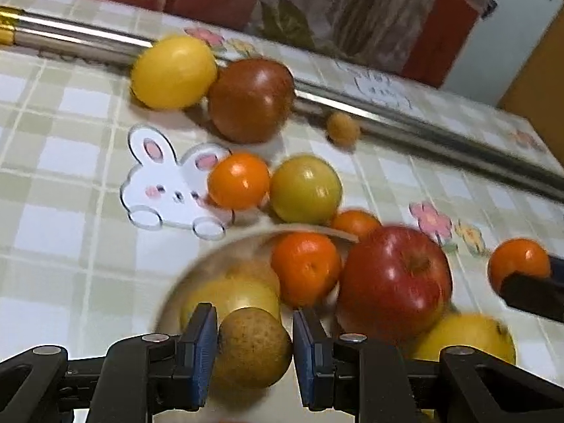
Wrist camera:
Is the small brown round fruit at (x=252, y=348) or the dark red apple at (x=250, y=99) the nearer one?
small brown round fruit
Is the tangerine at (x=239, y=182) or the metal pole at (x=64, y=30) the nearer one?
tangerine
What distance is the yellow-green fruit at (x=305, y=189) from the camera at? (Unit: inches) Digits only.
11.4
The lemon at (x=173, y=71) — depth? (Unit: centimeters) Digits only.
32.3
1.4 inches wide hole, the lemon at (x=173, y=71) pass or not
no
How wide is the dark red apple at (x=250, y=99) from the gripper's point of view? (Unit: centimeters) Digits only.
6.2
